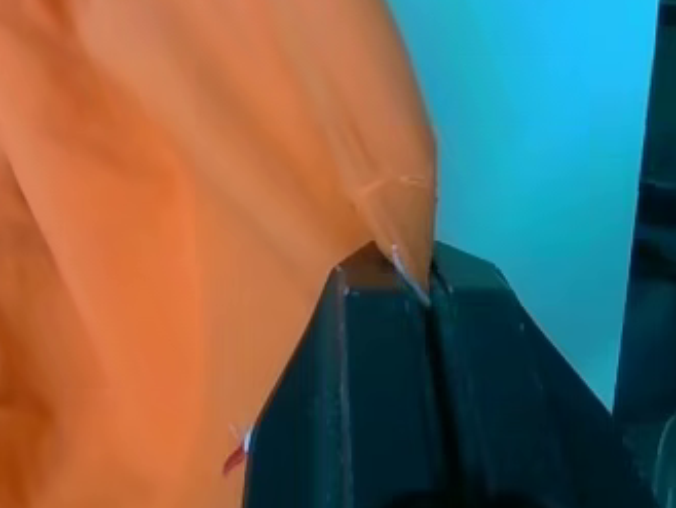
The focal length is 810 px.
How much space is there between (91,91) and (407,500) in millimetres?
135

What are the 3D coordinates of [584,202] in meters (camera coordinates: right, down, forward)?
(0.061, -0.013, 0.202)

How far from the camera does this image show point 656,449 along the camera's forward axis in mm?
404

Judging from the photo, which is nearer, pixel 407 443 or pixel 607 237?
pixel 407 443

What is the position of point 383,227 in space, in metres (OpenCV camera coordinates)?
(0.005, -0.003, 0.084)

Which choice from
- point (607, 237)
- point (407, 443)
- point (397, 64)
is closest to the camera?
point (407, 443)

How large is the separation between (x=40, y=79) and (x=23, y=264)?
4.1 cm

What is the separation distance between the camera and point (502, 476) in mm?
62

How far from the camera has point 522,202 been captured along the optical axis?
20.3cm

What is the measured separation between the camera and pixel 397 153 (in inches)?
3.36

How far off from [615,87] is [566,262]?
0.164 feet

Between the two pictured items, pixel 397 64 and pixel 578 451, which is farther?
pixel 397 64

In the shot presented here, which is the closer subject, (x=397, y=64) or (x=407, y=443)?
(x=407, y=443)

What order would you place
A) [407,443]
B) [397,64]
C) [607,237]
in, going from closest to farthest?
[407,443] → [397,64] → [607,237]

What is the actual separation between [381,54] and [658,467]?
36.2 centimetres

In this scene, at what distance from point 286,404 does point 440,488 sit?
0.015m

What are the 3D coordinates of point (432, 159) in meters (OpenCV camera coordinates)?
(0.010, -0.010, 0.086)

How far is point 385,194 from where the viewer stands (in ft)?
0.278

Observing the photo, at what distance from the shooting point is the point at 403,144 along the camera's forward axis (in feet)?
0.281

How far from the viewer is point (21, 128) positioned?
6.72 inches

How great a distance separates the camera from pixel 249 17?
4.55 inches

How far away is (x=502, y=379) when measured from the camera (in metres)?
0.069

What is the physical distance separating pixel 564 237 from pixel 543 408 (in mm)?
139
